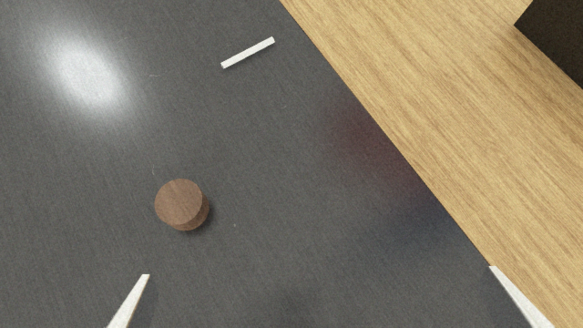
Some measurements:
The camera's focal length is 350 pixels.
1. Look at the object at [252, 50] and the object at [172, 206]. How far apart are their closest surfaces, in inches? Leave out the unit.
4.7
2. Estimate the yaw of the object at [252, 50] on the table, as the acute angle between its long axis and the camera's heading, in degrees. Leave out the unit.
57
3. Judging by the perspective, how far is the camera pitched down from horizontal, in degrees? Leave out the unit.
69
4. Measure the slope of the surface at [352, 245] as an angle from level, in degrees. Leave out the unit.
0
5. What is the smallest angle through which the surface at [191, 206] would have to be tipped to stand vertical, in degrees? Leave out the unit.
90
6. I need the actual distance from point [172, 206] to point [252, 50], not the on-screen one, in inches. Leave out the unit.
6.5
